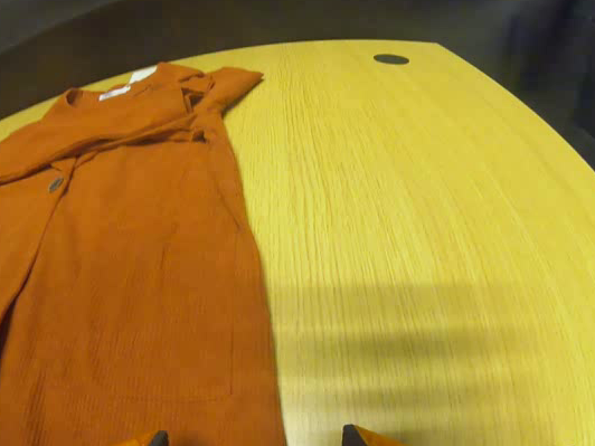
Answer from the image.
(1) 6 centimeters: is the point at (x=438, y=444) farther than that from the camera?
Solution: yes
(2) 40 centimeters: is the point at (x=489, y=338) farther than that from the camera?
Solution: no
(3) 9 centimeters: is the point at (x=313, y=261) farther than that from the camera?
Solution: yes
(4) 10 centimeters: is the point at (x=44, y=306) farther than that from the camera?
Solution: yes
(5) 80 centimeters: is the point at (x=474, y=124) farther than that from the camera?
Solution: no
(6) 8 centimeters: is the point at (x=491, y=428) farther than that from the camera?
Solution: yes
